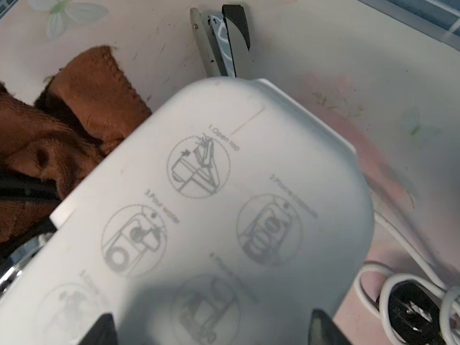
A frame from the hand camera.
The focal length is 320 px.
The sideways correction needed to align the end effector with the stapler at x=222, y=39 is 1.8 cm to the right.
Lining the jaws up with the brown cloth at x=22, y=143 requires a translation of 7.9 cm to the left and 2.6 cm up.
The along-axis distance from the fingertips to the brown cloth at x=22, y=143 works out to 5.9 cm.
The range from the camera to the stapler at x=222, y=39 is 38.9 cm.
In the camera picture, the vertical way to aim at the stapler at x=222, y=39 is up.
